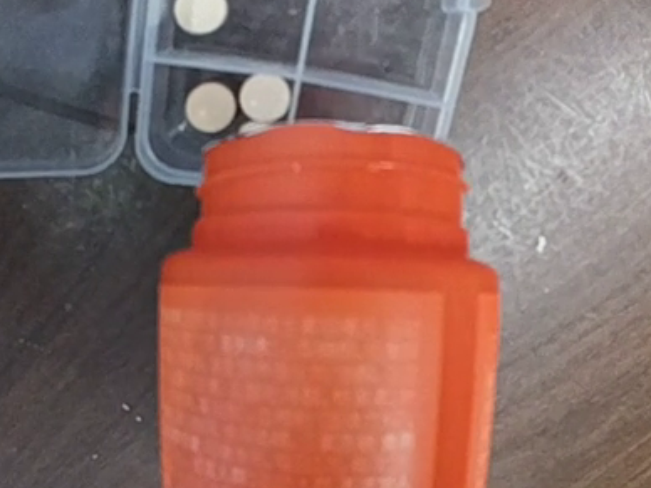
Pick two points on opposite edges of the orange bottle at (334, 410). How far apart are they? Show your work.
Physical span ≈ 4.5 cm
Endpoints: (161, 410), (490, 410)
Span in pixels = 490 - 161 = 329 px
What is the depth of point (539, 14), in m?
0.112
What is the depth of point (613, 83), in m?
0.119
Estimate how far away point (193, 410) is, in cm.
7.1
